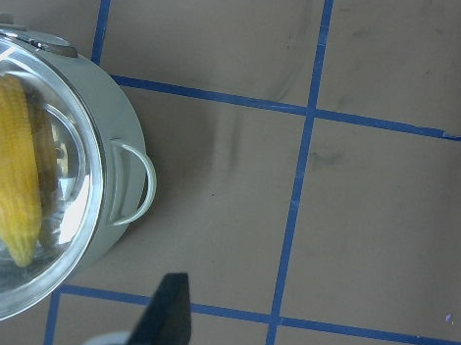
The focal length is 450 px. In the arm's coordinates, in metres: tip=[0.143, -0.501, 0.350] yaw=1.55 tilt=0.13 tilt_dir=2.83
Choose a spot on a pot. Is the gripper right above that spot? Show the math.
Pot: at (93, 192)
Where the gripper would land: (291, 173)
Gap right in the image ≈ -0.168 m
Gap up in the image ≈ 0.002 m
Image right, in the arm's axes = (cos(yaw), sin(yaw)) = (cos(1.55), sin(1.55)) = (0.021, 1.000)
Image up, in the arm's axes = (-sin(yaw), cos(yaw)) = (-1.000, 0.021)
Move = gap right × image right + gap up × image up = -0.168 × (0.021, 1.000) + 0.002 × (-1.000, 0.021) = (-0.006, -0.168) m
New position = tip + move = (0.143, -0.501) + (-0.006, -0.168) = (0.137, -0.669) m
Distance to move = √((-0.006)² + (-0.168)²) = 0.168 m
Lined up (within 0.02 m)? 0.168 ≥ 0.02, so no
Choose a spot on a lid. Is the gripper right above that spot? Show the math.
Lid: at (38, 171)
Where the gripper would land: (291, 173)
Gap right in the image ≈ -0.241 m
Gap up in the image ≈ 0.016 m
Image right, in the arm's axes = (cos(yaw), sin(yaw)) = (cos(1.55), sin(1.55)) = (0.021, 1.000)
Image up, in the arm's axes = (-sin(yaw), cos(yaw)) = (-1.000, 0.021)
Move = gap right × image right + gap up × image up = -0.241 × (0.021, 1.000) + 0.016 × (-1.000, 0.021) = (-0.021, -0.241) m
New position = tip + move = (0.143, -0.501) + (-0.021, -0.241) = (0.122, -0.742) m
Distance to move = √((-0.021)² + (-0.241)²) = 0.242 m
Lined up (within 0.02 m)? 0.242 ≥ 0.02, so no
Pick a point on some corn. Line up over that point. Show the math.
Corn: at (6, 168)
Where the gripper would land: (291, 173)
Gap right in the image ≈ -0.259 m
Gap up in the image ≈ 0.021 m
Image right, in the arm's axes = (cos(yaw), sin(yaw)) = (cos(1.55), sin(1.55)) = (0.021, 1.000)
Image up, in the arm's axes = (-sin(yaw), cos(yaw)) = (-1.000, 0.021)
Move = gap right × image right + gap up × image up = -0.259 × (0.021, 1.000) + 0.021 × (-1.000, 0.021) = (-0.026, -0.259) m
New position = tip + move = (0.143, -0.501) + (-0.026, -0.259) = (0.117, -0.760) m
Distance to move = √((-0.026)² + (-0.259)²) = 0.260 m
Lined up to begin with (within 0.02 m)? 0.260 ≥ 0.02, so no
